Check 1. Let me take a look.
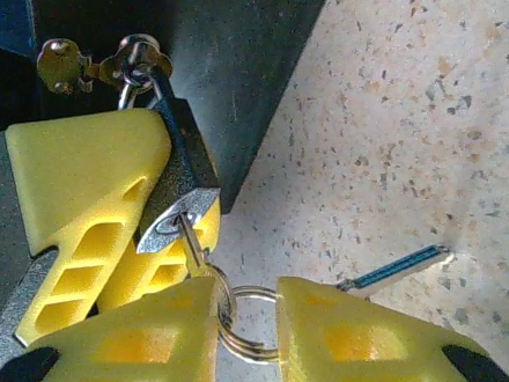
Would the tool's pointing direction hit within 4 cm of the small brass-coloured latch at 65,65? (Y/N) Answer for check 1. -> N.
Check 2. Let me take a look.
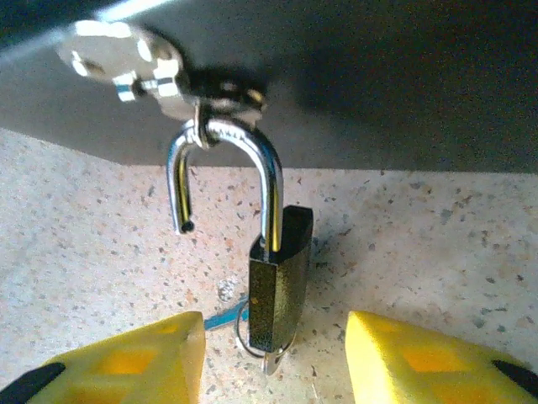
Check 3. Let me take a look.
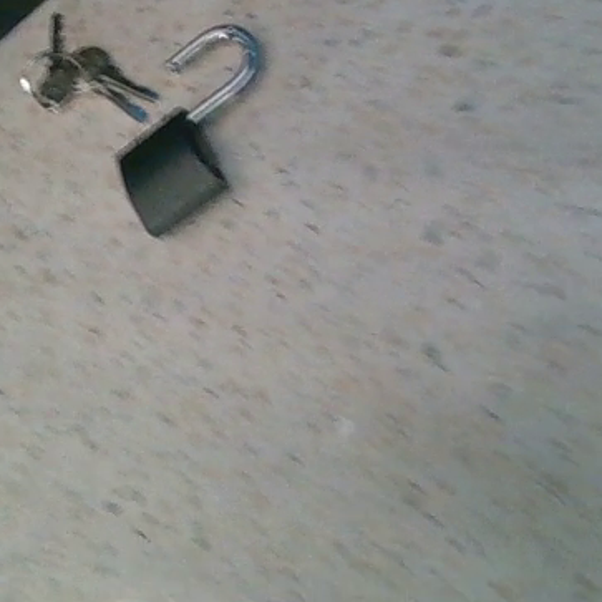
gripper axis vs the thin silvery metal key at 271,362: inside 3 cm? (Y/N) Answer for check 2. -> Y.
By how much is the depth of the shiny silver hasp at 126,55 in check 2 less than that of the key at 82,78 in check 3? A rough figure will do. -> 18 cm.
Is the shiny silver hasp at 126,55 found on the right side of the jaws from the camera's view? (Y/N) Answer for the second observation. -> N.
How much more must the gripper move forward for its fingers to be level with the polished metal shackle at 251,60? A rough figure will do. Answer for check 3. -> 14 cm.
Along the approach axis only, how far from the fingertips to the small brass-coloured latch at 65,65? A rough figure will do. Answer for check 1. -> 6 cm.
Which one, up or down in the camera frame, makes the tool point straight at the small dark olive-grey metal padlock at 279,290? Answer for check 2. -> Up.
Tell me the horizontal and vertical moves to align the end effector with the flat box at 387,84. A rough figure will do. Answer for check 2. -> 2 cm to the right and 7 cm up.
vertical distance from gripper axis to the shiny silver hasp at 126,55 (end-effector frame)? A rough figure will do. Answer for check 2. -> 7 cm up.
